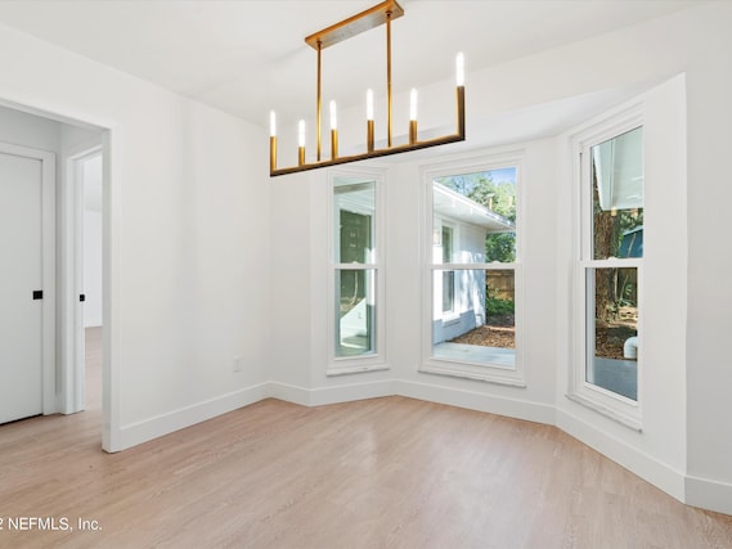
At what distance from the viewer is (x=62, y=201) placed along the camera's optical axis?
3492mm

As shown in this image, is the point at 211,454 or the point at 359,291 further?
the point at 359,291

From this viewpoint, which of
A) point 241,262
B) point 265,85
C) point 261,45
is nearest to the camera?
point 261,45

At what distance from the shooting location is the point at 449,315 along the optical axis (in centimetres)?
379

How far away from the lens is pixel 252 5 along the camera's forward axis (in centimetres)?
206

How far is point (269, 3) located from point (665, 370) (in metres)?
2.86

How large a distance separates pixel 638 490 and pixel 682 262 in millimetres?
1254

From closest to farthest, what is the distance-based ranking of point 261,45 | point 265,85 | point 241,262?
point 261,45, point 265,85, point 241,262

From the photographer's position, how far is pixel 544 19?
2.17 m

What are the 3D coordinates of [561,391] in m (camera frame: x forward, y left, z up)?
(3.08, -1.49, -0.89)

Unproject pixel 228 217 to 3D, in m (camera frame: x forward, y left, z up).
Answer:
(3.47, 1.18, 0.48)

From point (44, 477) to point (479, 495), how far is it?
2.49 metres

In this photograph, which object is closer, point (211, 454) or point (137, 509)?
point (137, 509)

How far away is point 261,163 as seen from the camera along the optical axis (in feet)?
12.4

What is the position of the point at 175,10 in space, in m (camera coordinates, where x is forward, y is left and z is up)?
(2.10, 0.98, 1.36)

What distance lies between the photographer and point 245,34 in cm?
229

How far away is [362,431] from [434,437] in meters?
0.53

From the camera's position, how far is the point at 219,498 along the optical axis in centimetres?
215

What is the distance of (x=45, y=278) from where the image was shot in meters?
3.46

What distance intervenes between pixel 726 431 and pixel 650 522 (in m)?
0.59

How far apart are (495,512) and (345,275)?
91.4 inches

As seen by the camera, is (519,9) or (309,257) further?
(309,257)

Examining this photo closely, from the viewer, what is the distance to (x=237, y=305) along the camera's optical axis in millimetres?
3553
